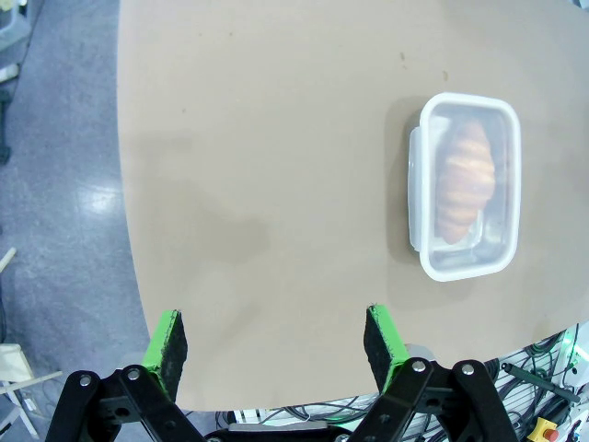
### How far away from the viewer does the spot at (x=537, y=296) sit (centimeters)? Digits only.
41.8

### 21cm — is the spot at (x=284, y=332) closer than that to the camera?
No.

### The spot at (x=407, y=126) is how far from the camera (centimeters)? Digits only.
35.0

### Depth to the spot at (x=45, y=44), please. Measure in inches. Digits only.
38.9

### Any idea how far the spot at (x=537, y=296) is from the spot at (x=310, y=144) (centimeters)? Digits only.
41.8

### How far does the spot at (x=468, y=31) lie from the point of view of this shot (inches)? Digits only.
13.1

